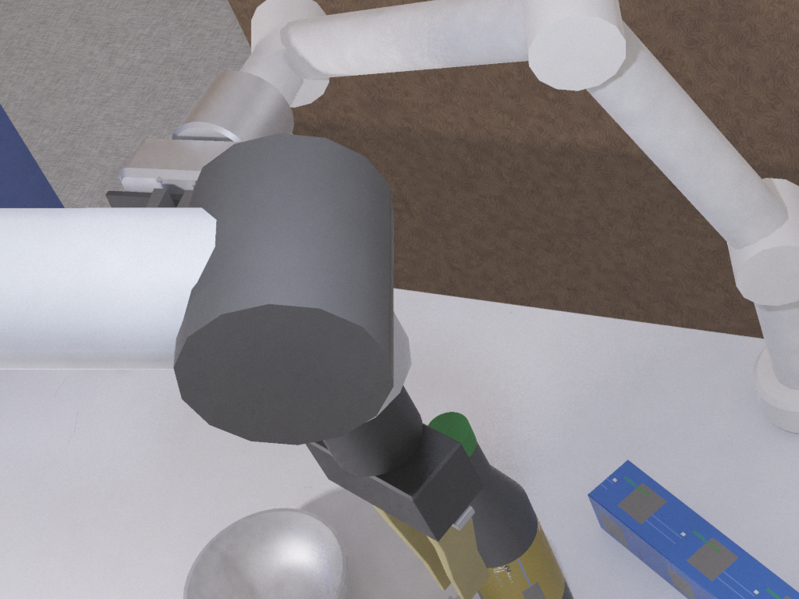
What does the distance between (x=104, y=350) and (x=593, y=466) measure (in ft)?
2.146

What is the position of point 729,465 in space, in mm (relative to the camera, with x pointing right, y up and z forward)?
(245, -123, 1551)

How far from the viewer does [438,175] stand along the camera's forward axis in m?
2.232

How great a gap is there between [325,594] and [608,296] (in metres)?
0.789

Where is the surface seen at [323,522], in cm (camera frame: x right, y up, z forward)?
(-5.7, -16.8, 157.5)

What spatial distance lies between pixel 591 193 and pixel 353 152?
3.695 ft

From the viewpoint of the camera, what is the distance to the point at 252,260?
98.3 centimetres

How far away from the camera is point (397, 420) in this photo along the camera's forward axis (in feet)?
3.594

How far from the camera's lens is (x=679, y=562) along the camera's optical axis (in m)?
1.456

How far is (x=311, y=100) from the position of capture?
1.624 metres

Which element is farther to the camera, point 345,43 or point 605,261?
point 605,261

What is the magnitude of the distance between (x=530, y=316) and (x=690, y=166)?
373 mm

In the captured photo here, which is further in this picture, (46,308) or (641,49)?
(641,49)

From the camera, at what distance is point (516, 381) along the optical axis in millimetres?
1667

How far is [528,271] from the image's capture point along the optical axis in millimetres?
2306

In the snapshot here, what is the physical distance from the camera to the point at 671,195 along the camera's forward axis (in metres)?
2.099

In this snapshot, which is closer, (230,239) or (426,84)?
(230,239)
